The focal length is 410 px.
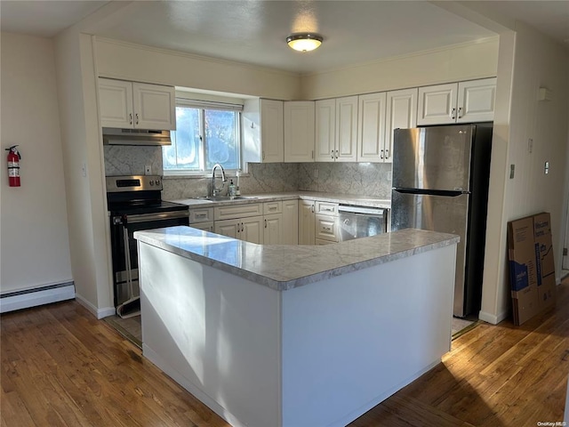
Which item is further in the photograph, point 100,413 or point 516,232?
point 516,232

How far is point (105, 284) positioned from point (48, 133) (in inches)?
56.5

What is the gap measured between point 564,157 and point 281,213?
2905 millimetres

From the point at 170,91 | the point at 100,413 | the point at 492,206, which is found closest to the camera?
the point at 100,413

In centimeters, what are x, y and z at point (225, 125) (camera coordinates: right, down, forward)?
(-70, -104, 491)

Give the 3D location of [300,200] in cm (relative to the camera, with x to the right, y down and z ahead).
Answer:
(18, -15, 487)

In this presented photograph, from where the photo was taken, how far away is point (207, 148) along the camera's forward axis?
4.77 m

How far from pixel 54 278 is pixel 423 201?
11.2 feet

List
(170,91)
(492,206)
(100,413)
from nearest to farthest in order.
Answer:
(100,413), (492,206), (170,91)

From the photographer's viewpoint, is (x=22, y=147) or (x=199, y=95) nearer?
(x=22, y=147)

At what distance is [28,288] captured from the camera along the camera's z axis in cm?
372

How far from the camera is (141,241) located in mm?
2555

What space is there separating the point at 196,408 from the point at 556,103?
386cm

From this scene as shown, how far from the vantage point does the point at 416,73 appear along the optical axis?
3934mm

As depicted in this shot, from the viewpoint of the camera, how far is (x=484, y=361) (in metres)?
2.72

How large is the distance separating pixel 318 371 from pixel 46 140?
320cm

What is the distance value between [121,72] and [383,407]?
3224 millimetres

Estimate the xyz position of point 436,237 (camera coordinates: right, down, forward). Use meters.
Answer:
(0.91, 0.14, 2.46)

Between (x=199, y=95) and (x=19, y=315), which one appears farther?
(x=199, y=95)

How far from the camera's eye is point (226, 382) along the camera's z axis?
2.03 metres

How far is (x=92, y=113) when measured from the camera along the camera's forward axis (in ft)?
10.8

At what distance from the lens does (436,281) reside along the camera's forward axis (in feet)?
8.11

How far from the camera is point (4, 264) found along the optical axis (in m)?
3.59
